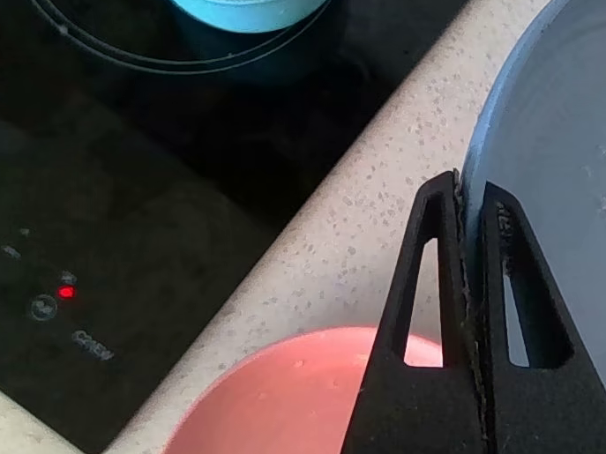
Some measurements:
Looking at this photo, what's the depth of the surface at <430, 12>?
[1] 179 millimeters
[2] 96 millimeters
[3] 334 millimeters
[3]
The surface at <335, 130> and the surface at <495, 46>: distance?
[1] 108 millimeters
[2] 50 millimeters
[1]
Estimate the camera's range to the surface at <335, 130>.
[1] 188 millimeters
[2] 108 millimeters
[3] 329 millimeters
[3]
What depth does the camera see the surface at <24, 33> at?
[1] 626 millimeters
[2] 179 millimeters
[3] 334 millimeters
[4] 1172 millimeters
[3]
Say how far the surface at <67, 313> is from the surface at <356, 117>.
[1] 87 millimeters
[2] 184 millimeters
[3] 388 millimeters
[2]
Distance between the surface at <427, 29> and the surface at <430, 12> please
[1] 11 millimeters
[2] 22 millimeters
[1]
Tell me how far into the scene the surface at <356, 117> sits, measured from the camera.
[1] 138 millimeters
[2] 329 millimeters
[3] 213 millimeters
[4] 90 millimeters
[2]
camera to the surface at <495, 46> distance pls
[1] 195 millimeters
[2] 116 millimeters
[3] 329 millimeters
[3]
